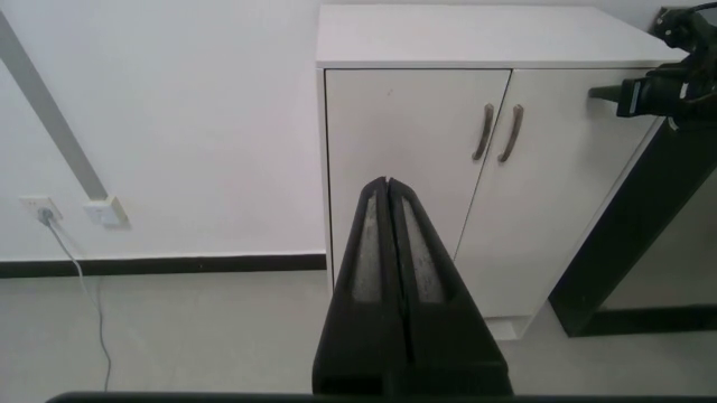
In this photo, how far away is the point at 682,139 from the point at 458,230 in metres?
0.483

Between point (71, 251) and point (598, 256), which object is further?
point (71, 251)

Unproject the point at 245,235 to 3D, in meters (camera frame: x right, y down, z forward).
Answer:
(-0.363, 0.098, 1.187)

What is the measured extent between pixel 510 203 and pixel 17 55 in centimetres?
106.8

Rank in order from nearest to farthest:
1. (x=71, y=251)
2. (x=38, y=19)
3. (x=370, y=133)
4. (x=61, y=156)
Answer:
1. (x=370, y=133)
2. (x=38, y=19)
3. (x=61, y=156)
4. (x=71, y=251)

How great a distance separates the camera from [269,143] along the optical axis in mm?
956

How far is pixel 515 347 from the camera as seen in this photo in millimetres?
1140

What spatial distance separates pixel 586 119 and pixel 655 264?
1.866 feet

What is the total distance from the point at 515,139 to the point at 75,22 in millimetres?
889

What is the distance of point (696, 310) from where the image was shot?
1.126m

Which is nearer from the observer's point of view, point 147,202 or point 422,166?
point 422,166

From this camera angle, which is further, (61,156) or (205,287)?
(205,287)

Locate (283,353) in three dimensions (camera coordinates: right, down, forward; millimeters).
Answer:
(-223, 445, 1101)

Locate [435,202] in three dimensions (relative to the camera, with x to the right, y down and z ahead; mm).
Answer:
(150, -7, 711)

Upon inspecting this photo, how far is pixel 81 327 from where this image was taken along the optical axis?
3.712ft

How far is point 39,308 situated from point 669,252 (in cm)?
181.9

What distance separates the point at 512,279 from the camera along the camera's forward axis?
0.912 metres

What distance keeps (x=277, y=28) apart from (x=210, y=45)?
0.152m

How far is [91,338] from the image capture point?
1108mm

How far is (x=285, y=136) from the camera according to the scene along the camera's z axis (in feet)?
3.094

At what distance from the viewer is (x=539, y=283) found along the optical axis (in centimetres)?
93.0

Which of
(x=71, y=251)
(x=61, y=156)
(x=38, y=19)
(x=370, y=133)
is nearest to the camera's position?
(x=370, y=133)

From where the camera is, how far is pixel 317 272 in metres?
1.294
